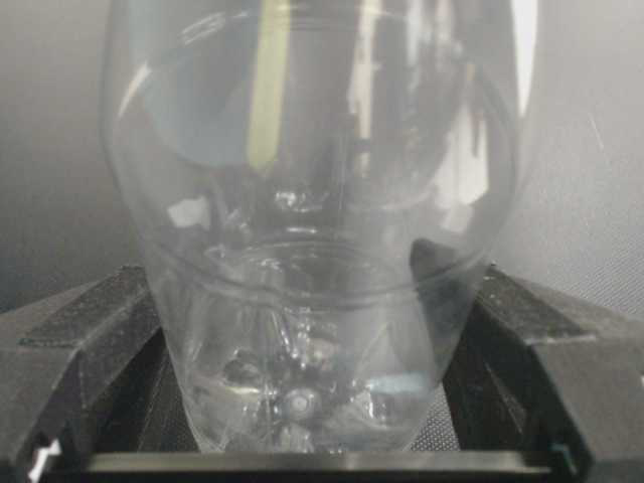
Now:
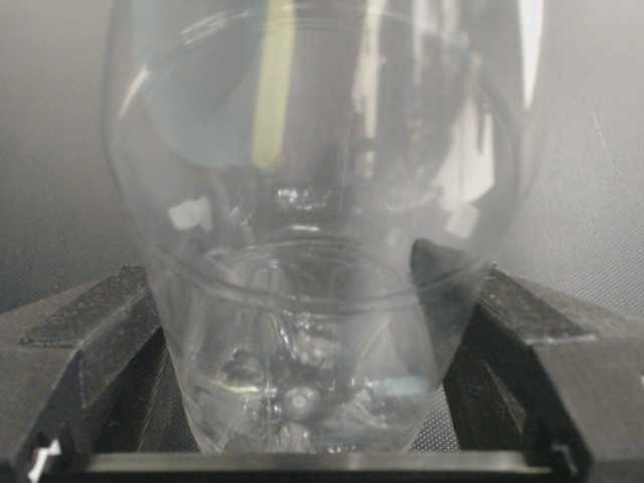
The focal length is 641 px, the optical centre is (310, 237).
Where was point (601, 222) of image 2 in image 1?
[598, 223]
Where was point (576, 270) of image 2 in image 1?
[574, 269]
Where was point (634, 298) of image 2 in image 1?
[632, 297]
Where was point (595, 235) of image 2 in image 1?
[592, 236]
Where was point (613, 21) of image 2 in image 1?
[609, 25]
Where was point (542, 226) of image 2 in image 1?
[540, 227]
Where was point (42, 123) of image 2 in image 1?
[40, 123]
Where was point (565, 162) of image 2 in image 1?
[562, 163]
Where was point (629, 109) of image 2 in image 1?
[625, 111]
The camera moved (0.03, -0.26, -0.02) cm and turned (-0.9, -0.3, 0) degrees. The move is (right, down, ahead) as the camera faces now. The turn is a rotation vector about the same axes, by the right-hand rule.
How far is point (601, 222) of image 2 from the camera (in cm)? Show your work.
Same point in image 1: (598, 223)
Lens distortion: small
Corrected for the turn = (598, 223) rotated by (0.9, 0.3, 0) degrees = (602, 213)
Disparity in y = 213 - 222 = -9 px, too small to triangulate
Estimated depth ≈ 17.6 cm
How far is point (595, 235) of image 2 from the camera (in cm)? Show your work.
Same point in image 1: (592, 236)
Lens distortion: small
Corrected for the turn = (592, 236) rotated by (0.9, 0.3, 0) degrees = (596, 226)
Disparity in y = 226 - 235 = -9 px, too small to triangulate
Estimated depth ≈ 17.4 cm
